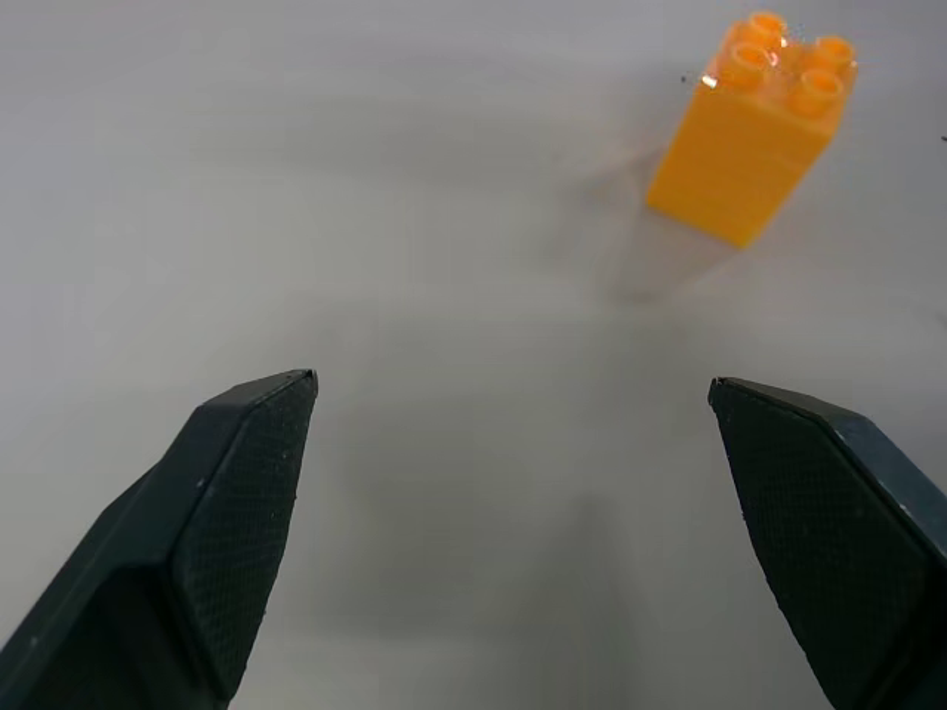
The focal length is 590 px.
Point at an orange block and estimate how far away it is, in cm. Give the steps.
Position in the image: (767, 104)
Edge pixels: (693, 98), (818, 156)
Size in the image = √((818 − 693)² + (156 − 98)²) = 138 px
Actual size ≈ 3.0 cm
Depth = focal length × actual size ÷ size in the image = 590 × 3.0 ÷ 138 = 12.8 cm
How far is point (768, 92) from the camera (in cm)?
12.4
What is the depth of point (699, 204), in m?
0.15
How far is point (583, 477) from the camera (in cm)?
11.2
